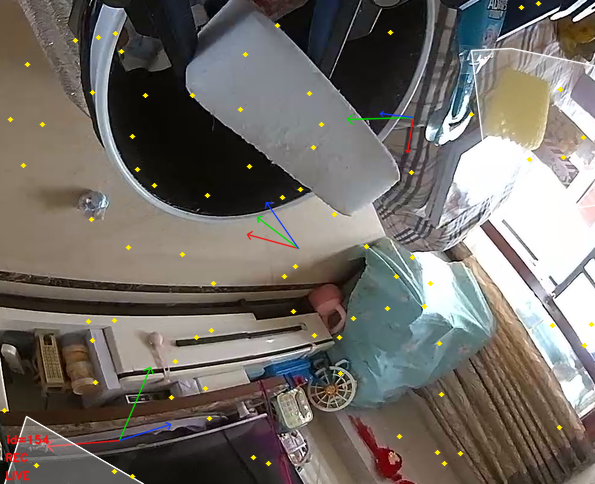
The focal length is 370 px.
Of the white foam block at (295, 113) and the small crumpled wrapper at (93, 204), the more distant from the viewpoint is the small crumpled wrapper.
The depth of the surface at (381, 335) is 1830 mm.
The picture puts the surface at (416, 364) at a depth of 2013 mm.
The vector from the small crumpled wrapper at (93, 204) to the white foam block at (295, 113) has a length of 816 mm.
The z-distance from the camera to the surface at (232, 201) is 238 mm.
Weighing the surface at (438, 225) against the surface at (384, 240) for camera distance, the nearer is the surface at (438, 225).
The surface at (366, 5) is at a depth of 75 mm.
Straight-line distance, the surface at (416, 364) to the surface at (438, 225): 1764 mm.
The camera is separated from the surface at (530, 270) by 2314 mm.
